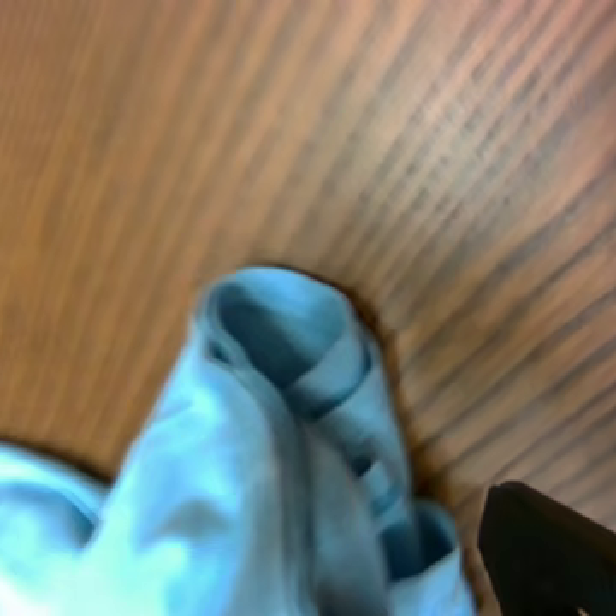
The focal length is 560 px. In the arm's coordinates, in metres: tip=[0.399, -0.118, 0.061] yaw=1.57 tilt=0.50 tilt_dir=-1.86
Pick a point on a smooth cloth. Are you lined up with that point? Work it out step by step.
Smooth cloth: pixel (298, 531)
Spot straight below the gripper: (332, 389)
Offset right in the picture ≈ 0.000 m
Offset up in the picture ≈ -0.028 m
Picture right, in the arm's axes = (cos(yaw), sin(yaw)) = (cos(1.57), sin(1.57)) = (0.001, 1.000)
Picture up, in the arm's axes = (-sin(yaw), cos(yaw)) = (-1.000, 0.001)
Move = offset right × picture right + offset up × picture up = 0.000 × (0.001, 1.000) + (-0.028) × (-1.000, 0.001) = (0.028, 0.000) m
Goal = tip + move = (0.399, -0.118) + (0.028, 0.000) = (0.427, -0.118) m
Length of the move = √(0.028² + 0.000²) = 0.028 m
Lined up (within 0.02 m)? 0.028 ≥ 0.02, so no
